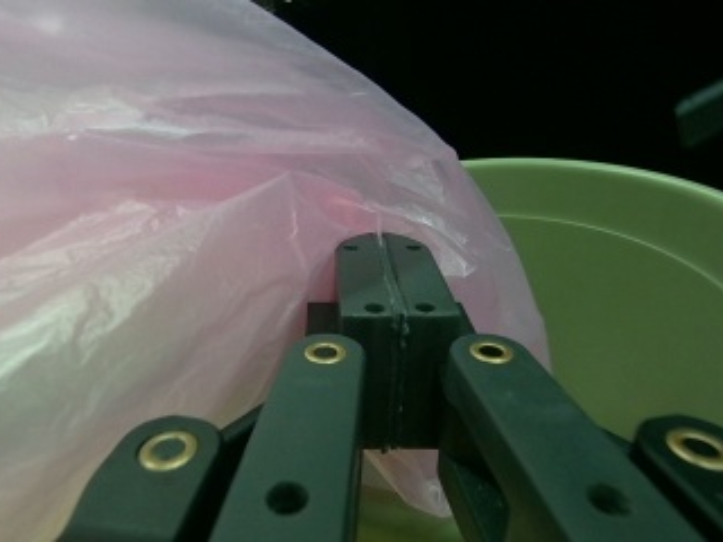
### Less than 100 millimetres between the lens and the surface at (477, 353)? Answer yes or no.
yes

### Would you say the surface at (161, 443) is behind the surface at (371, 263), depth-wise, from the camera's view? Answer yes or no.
no

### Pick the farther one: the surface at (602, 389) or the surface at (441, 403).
surface at (602, 389)

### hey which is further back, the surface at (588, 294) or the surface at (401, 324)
surface at (588, 294)

